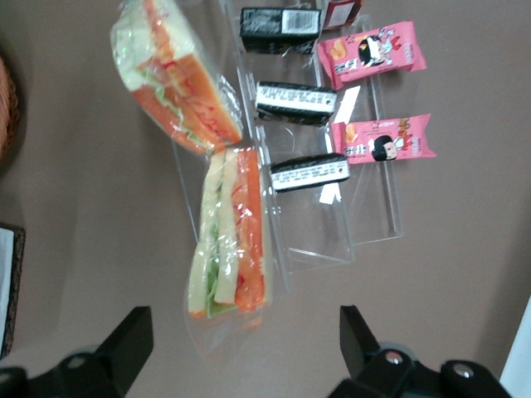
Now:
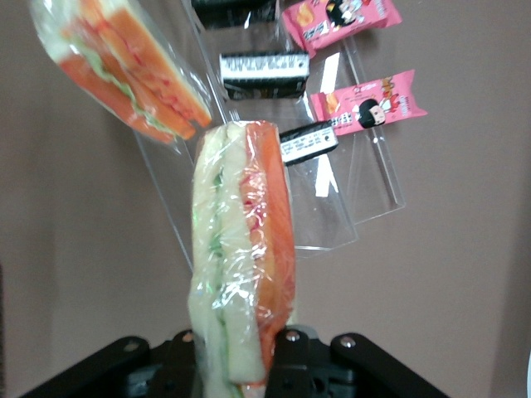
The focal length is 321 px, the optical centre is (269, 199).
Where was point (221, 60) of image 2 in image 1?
[259, 86]
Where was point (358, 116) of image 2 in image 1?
[372, 149]
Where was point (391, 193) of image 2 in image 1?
[391, 222]
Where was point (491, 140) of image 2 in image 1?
[493, 187]
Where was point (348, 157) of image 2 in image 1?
[357, 183]
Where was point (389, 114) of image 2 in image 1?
[401, 152]
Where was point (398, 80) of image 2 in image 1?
[414, 122]
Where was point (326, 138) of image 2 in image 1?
[340, 170]
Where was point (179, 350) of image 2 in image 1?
on the gripper
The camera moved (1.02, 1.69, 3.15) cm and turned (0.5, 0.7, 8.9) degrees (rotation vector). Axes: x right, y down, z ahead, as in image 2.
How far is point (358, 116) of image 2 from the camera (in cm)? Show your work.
In image 1: (372, 149)
Lens distortion: small
With the camera's turn undone = (372, 149) rotated by (-0.5, -0.7, -8.9) degrees = (359, 137)
Disparity in y = 137 - 116 = 21 px
Pixels from centre = 137 - 199 = -62 px
Depth = (focal length * move down - pixels from centre * move ahead) / disparity = (321 * 1.69 - (-62) * 3.15) / 21 = (542.49 - (-195.3)) / 21 = 737.79 / 21 = 35.1 cm
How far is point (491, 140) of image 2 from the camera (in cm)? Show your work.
In image 1: (493, 187)
Lens distortion: small
With the camera's turn undone = (493, 187) rotated by (-0.5, -0.7, -8.9) degrees = (483, 156)
Disparity in y = 156 - 140 = 16 px
Pixels from centre = 156 - 199 = -43 px
Depth = (focal length * move down - pixels from centre * move ahead) / disparity = (321 * 1.69 - (-43) * 3.15) / 16 = (542.49 - (-135.45)) / 16 = 677.94 / 16 = 42.4 cm
